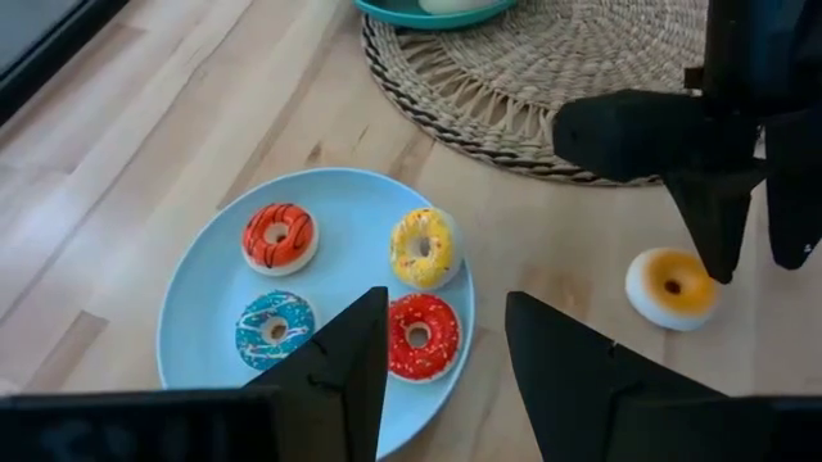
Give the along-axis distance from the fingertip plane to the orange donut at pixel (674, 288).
12.5 cm
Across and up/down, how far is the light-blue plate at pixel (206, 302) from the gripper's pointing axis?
Left by 14.7 cm / down by 7.7 cm
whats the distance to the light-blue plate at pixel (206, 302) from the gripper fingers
22.0 cm
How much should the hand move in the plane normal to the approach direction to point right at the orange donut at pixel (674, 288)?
Right by 14.5 cm / down by 5.7 cm
